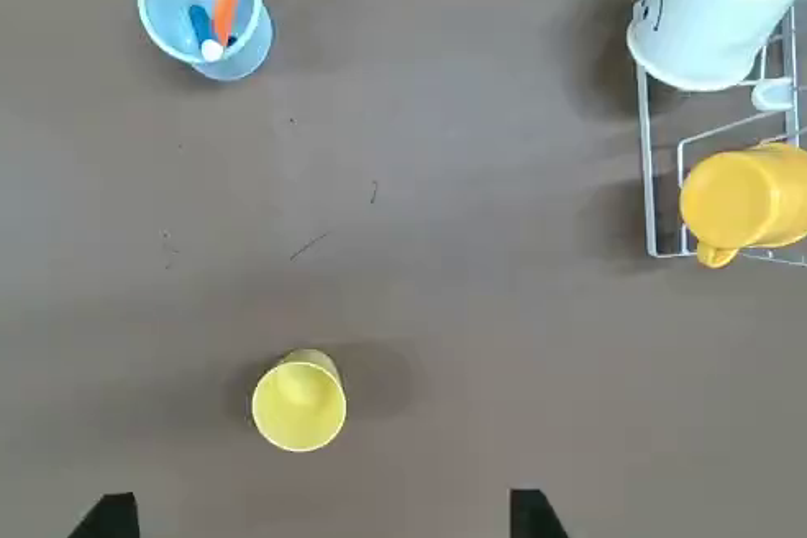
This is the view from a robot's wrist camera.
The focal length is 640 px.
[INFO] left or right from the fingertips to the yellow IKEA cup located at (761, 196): right
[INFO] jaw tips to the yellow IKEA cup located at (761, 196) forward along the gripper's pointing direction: 26.6 cm
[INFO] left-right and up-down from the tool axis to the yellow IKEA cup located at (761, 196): right: 26.6 cm and up: 7.4 cm
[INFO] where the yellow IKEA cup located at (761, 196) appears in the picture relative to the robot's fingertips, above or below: above
